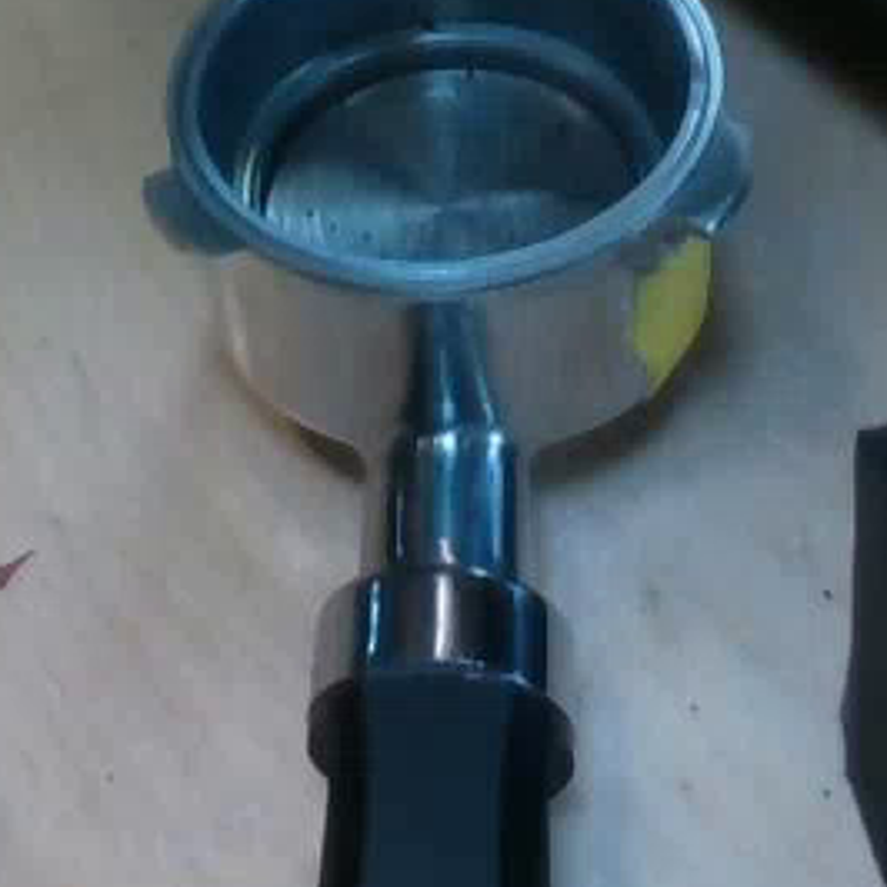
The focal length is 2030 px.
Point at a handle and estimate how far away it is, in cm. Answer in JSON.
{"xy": [445, 761], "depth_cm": 18.9}
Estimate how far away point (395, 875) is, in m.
0.182
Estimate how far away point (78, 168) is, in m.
0.266
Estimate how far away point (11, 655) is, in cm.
22.5
